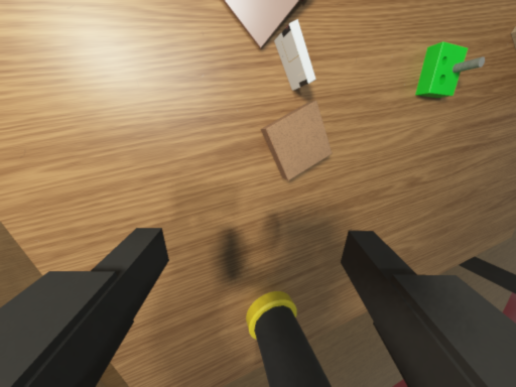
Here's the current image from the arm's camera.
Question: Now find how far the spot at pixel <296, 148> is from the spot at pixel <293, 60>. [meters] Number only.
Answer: 0.092

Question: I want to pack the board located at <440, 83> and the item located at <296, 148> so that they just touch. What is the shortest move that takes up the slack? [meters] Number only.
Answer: 0.180

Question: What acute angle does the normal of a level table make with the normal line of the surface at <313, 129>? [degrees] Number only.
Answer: 0

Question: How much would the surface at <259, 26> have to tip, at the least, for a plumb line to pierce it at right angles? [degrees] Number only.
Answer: 11

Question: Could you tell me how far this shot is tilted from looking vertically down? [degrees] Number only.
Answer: 26

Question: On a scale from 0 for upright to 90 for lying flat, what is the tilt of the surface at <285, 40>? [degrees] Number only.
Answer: 0

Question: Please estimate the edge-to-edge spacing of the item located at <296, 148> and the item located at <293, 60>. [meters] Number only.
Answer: 0.021

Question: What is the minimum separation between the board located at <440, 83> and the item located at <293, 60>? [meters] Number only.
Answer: 0.207

